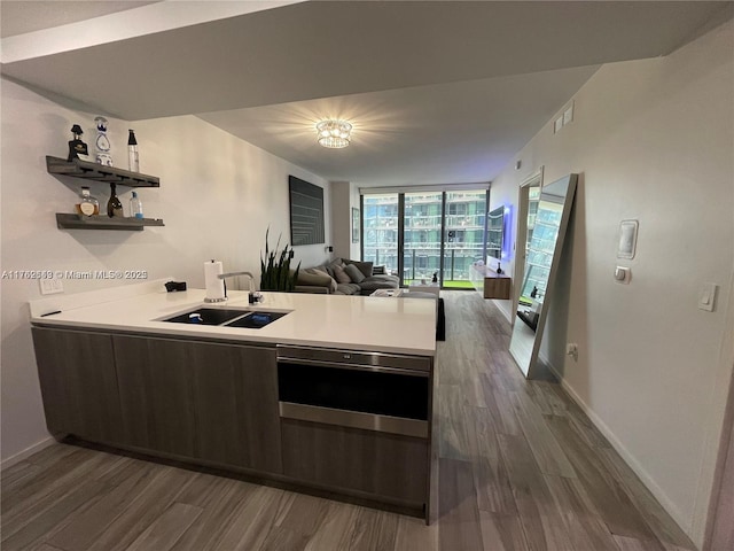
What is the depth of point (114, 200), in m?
2.10
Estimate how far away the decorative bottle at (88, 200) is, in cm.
192.5
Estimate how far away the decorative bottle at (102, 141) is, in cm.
197.2
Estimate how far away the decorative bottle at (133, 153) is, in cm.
216.6
